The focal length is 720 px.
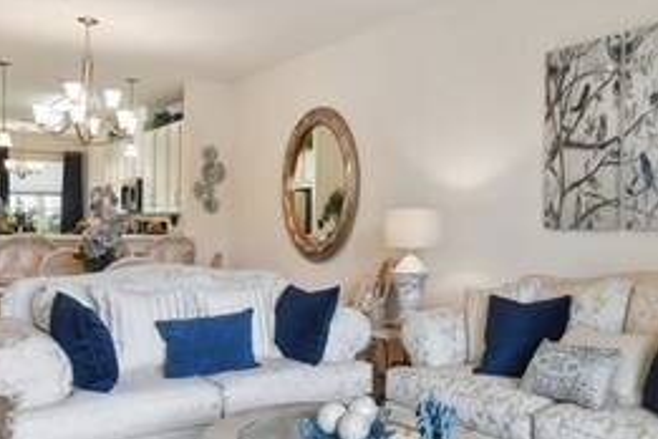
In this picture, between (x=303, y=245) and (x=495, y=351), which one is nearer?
(x=495, y=351)

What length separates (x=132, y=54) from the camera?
262 inches

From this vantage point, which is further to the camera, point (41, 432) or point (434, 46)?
point (434, 46)

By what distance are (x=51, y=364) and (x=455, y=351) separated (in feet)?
5.79

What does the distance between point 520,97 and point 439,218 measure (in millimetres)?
918

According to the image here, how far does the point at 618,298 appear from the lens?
304 cm

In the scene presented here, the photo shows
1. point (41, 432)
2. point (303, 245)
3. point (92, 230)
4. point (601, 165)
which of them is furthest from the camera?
point (303, 245)

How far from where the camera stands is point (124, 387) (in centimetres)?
326

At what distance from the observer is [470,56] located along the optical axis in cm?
449

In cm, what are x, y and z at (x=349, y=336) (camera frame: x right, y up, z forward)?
(13, -62, 382)

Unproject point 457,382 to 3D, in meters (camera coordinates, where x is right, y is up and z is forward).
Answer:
(0.58, -0.72, 3.12)

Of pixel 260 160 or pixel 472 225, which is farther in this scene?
pixel 260 160

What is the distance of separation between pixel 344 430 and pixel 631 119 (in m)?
2.13

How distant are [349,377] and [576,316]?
118 cm

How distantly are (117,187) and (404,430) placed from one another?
855cm

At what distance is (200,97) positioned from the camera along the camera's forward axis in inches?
306

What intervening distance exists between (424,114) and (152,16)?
2089 mm

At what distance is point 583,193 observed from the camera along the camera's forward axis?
3.61 metres

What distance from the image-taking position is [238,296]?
396 centimetres

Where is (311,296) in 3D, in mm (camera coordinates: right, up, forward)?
(-66, -410, 3857)

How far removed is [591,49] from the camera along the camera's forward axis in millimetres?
3599

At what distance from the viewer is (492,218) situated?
14.0 ft

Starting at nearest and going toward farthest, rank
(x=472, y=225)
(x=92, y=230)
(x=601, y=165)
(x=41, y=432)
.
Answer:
(x=41, y=432), (x=601, y=165), (x=472, y=225), (x=92, y=230)
